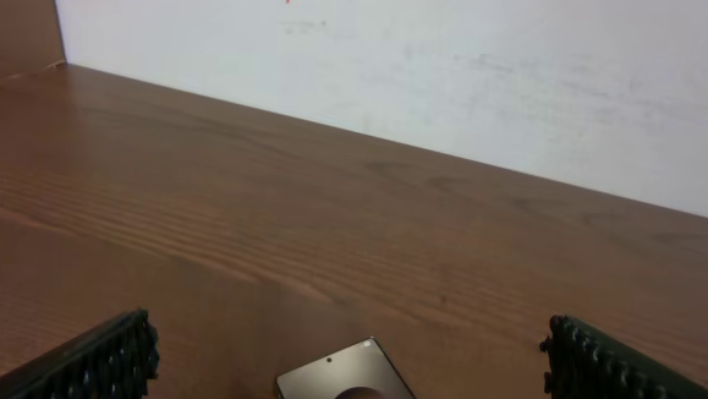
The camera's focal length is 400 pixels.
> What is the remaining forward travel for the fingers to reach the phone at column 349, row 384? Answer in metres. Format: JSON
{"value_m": 0.104}
